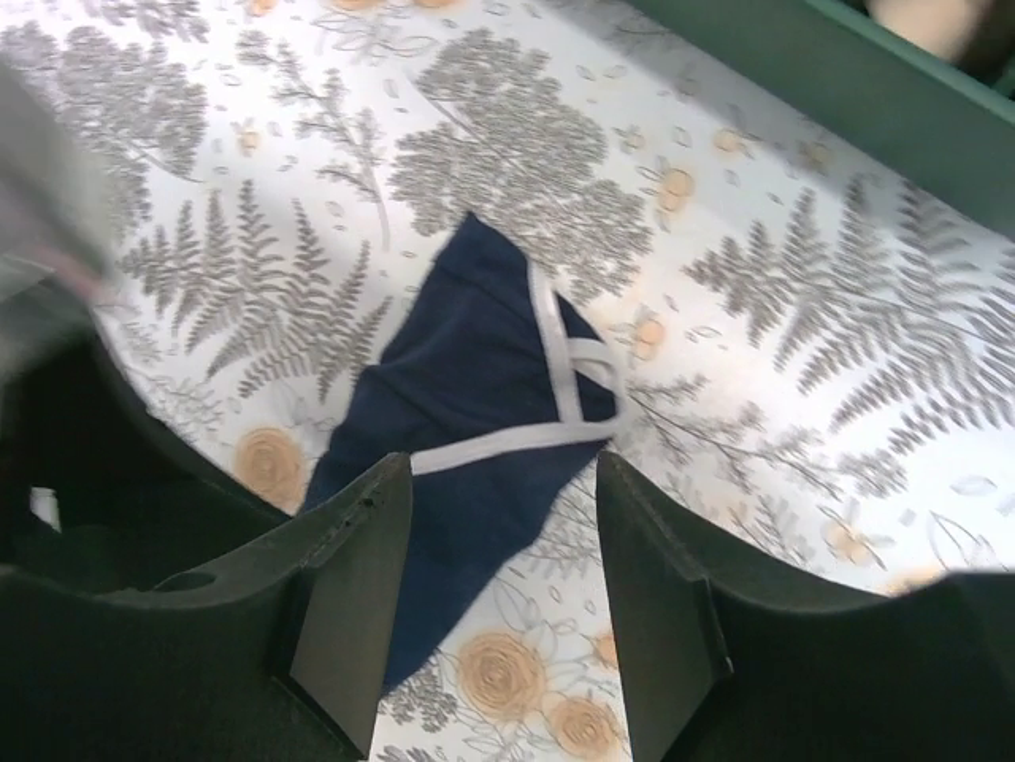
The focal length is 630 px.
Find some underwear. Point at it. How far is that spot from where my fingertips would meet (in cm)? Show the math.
Where the fingertips would meet: at (502, 468), depth ~ 14.9 cm
Underwear: at (478, 399), depth ~ 25.9 cm
Forward = object depth - fingertip depth = 25.9 - 14.9 = 11.0 cm
Right of the fingertips ~ -1.1 cm
Down from the fingertips ~ -1.4 cm
Distance = sqrt(forward**2 + right**2 + down**2) = sqrt(11.0**2 + (-1.1)**2 + (-1.4)**2) = 11.1 cm
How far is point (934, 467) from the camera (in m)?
0.225
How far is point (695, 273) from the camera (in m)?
0.246
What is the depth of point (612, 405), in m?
0.250
